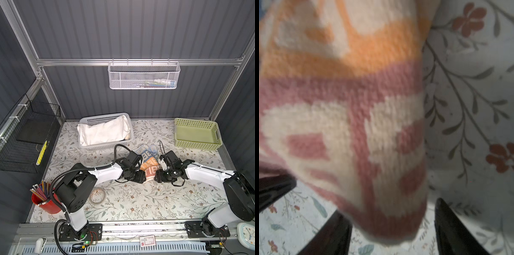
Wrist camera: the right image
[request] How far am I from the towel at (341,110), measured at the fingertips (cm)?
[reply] 7.4 centimeters
